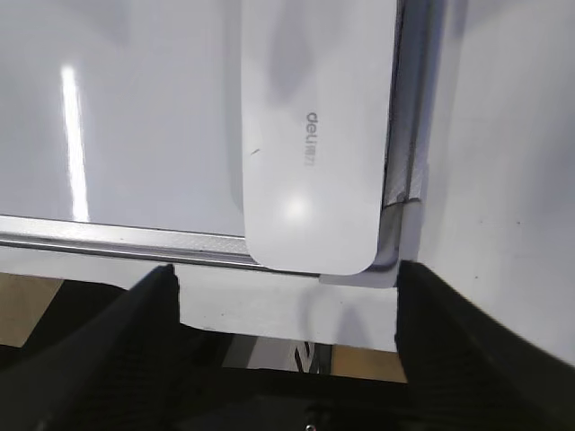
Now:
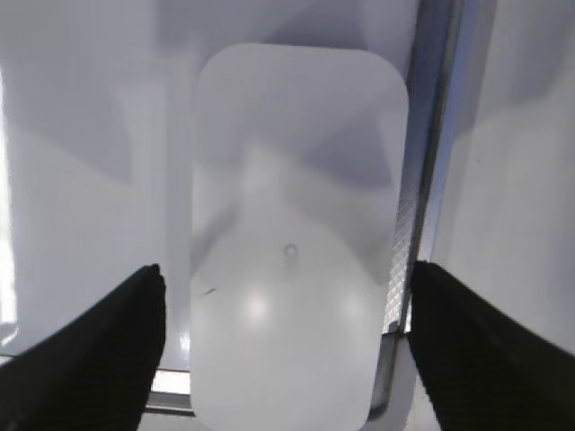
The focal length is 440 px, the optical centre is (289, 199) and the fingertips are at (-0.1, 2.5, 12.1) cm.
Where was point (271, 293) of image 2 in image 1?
[300, 153]
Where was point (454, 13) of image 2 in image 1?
out of view
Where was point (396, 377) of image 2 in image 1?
[402, 237]
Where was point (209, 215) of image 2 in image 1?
[252, 91]
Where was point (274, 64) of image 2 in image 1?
out of view
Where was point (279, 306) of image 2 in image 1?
[307, 165]
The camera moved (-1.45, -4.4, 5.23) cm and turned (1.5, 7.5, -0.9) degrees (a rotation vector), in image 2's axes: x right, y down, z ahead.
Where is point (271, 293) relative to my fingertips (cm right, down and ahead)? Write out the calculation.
In image 1: (300, 153)
Lens distortion: small
Corrected for the turn = (300, 153) rotated by (-1.5, -7.5, 0.9) degrees = (243, 164)
Shift in y = 164 - 293 = -129 px
Pixels from centre = 164 - 199 = -35 px
Depth = (focal length · move down - pixels from centre · move ahead) / shift = (440 · (-4.4) - (-35) · 5.23) / (-129) = (-1936 - (-183.05)) / (-129) = -1752.95 / (-129) = 13.6 cm
Right of the camera = (x - centre x) · depth / focal length = (271 - 289) · 13.6 / 440 = -0.6 cm
Down from the camera = (y - centre y) · depth / focal length = (293 - 199) · 13.6 / 440 = 2.9 cm
From the fingertips = (right, down, depth) - fingertips = (-0.6, 2.9, 13.6) - (-0.1, 2.5, 12.1) = (-0.5, 0.4, 1.5) cm
Between the fingers? maybe
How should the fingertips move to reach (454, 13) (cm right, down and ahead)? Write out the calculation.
In image 1: out of view, so can't triangulate
Estimated depth ≈ 14.7 cm
Right of the camera ≈ 5.4 cm
Down from the camera ≈ -6.1 cm
From the fingertips = (right, down, depth) - fingertips = (5.4, -6.1, 14.7) - (-0.1, 2.5, 12.1) = (5.5, -8.6, 2.6) cm
Between the fingers? no
